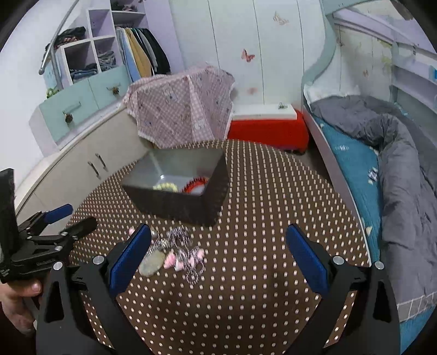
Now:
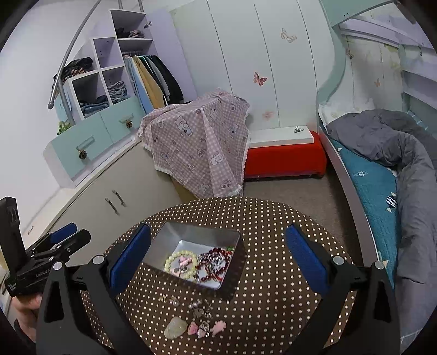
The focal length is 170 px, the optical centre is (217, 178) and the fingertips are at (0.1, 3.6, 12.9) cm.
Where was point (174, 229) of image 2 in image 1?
[157, 161]
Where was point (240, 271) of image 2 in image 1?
[222, 197]
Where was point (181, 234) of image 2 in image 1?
[164, 167]
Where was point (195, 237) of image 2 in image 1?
[177, 166]
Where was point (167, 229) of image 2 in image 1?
[151, 162]
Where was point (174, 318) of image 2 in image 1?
[150, 250]
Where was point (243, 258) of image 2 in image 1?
[225, 185]
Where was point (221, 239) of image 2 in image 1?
[203, 165]
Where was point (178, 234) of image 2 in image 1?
[160, 168]
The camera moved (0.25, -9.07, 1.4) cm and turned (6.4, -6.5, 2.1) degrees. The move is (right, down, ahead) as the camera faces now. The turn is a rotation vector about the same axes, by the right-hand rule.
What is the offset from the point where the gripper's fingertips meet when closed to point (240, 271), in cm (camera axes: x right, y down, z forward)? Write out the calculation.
Match in image 1: (222, 197)
Lens distortion: too large to triangulate
Estimated depth ≈ 23.1 cm
Right of the camera ≈ 3.5 cm
Down from the camera ≈ 14.4 cm
From the fingertips = (right, down, depth) − fingertips = (3.5, 14.4, 23.1) − (0.1, 3.6, 12.9) = (3.4, 10.8, 10.2) cm
Is that point where the fingertips would close? no
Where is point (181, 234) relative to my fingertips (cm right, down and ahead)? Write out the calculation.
Match in image 1: (164, 167)
Lens distortion: too large to triangulate
Estimated depth ≈ 30.6 cm
Right of the camera ≈ -6.8 cm
Down from the camera ≈ 10.8 cm
From the fingertips = (right, down, depth) − fingertips = (-6.8, 10.8, 30.6) − (0.1, 3.6, 12.9) = (-6.9, 7.2, 17.7) cm
Is that point where the fingertips would close? no
